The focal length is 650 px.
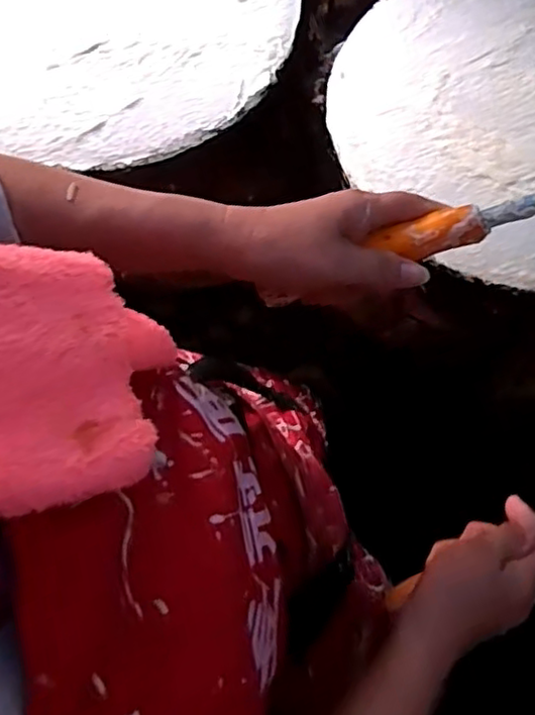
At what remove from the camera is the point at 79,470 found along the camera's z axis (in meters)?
0.23

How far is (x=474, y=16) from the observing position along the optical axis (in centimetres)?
57.1

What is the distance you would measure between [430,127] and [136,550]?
1.417 feet

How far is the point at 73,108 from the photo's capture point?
62.3 cm

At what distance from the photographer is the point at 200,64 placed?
0.61 metres

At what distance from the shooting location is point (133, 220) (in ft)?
1.20

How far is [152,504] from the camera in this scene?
0.30 meters

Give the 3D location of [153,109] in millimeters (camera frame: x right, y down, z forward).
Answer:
(-107, -246, 611)

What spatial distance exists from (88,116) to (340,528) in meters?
0.44

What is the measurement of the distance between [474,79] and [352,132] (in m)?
0.13

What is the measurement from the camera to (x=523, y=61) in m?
0.55

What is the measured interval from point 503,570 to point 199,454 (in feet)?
0.74

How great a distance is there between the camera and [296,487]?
511mm

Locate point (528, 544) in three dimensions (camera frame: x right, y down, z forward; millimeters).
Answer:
(184, 121, 461)

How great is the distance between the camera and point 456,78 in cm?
55.3

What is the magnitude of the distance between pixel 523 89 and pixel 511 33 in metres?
0.07

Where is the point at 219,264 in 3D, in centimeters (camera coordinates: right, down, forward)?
(-2.5, -5.9, 37.7)

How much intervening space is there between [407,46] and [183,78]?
225 millimetres
